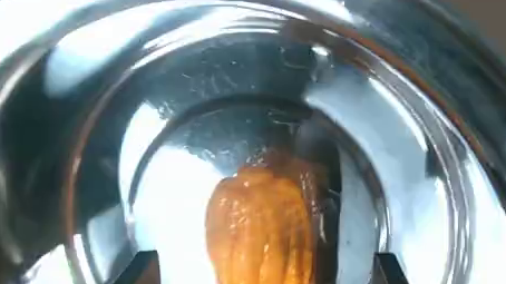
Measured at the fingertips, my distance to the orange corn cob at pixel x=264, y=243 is 1.5 cm.
